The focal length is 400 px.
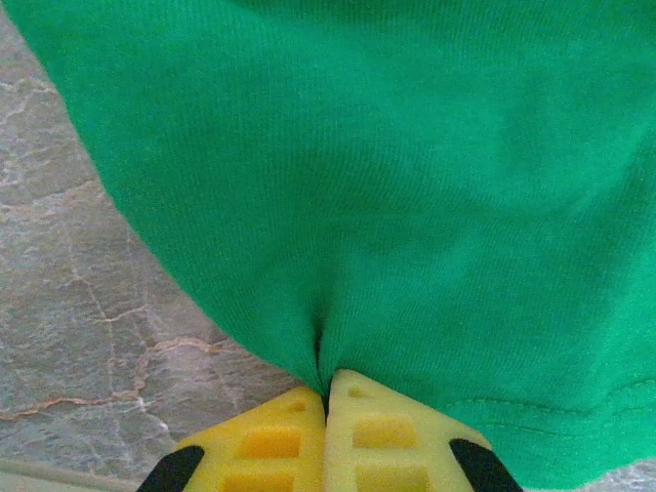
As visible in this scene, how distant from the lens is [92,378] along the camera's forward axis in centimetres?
9.5

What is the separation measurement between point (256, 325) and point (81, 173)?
0.157 ft

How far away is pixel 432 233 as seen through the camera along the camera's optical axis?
0.276 feet

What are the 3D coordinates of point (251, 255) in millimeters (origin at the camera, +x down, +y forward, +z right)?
(2, 85, -15)

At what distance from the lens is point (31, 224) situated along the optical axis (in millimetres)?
85

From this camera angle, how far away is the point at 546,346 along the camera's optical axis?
0.092 metres

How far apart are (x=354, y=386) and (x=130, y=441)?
5.9 cm

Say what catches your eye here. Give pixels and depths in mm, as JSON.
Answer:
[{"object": "green t-shirt", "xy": [390, 154], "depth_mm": 78}]

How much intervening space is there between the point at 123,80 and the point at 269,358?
0.064 meters

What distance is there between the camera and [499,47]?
0.080m

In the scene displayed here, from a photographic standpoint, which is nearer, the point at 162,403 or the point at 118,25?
the point at 118,25

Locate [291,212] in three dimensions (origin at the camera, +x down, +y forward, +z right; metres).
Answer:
(-0.007, 0.083, -0.006)

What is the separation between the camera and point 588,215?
0.284 ft

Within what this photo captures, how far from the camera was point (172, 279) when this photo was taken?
88 millimetres

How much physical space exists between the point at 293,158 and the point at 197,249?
0.028 m

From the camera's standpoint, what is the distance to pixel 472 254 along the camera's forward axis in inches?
3.44
